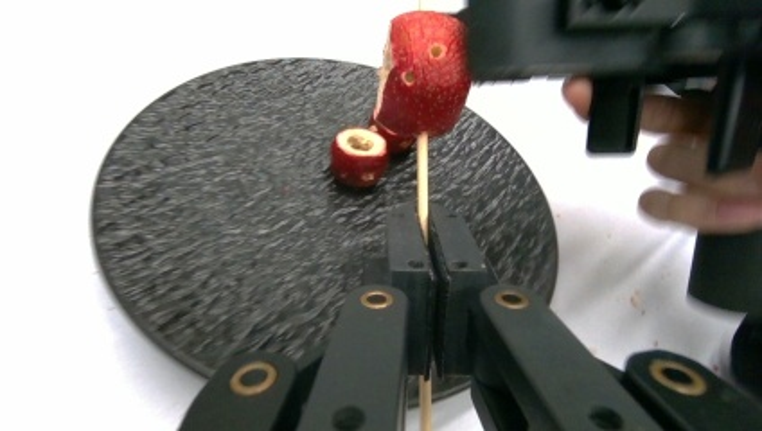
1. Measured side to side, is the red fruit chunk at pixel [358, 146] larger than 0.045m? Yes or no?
No
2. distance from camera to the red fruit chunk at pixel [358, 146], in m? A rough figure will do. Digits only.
0.20
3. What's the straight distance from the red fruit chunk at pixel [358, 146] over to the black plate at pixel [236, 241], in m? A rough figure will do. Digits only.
0.08
